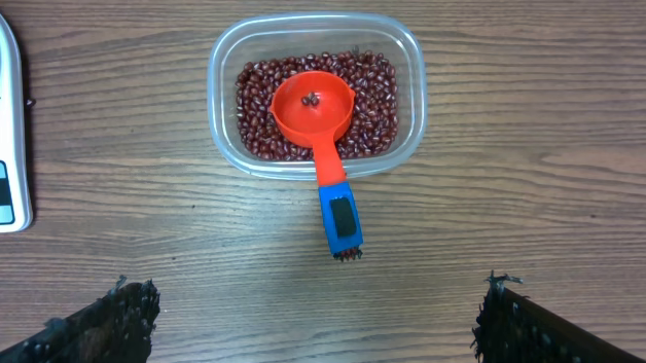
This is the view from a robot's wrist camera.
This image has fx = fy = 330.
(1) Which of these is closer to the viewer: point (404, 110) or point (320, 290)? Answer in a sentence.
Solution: Of point (404, 110) and point (320, 290), the lower depth value goes to point (404, 110).
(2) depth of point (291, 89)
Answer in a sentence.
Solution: Looking through the camera, point (291, 89) is about 0.272m away.
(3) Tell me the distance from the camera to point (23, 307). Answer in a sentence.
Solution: From the viewpoint of this photo, point (23, 307) is 0.301m away.
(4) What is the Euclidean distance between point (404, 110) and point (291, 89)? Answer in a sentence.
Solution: distance from point (404, 110) to point (291, 89) is roughly 0.092m
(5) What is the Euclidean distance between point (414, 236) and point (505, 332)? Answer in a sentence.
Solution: Measured in 3D, the distance from point (414, 236) to point (505, 332) is 0.236m.
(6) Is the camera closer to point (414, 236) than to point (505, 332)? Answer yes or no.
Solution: no
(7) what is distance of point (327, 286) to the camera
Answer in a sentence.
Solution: The distance from the camera to point (327, 286) comes out to 0.313m.
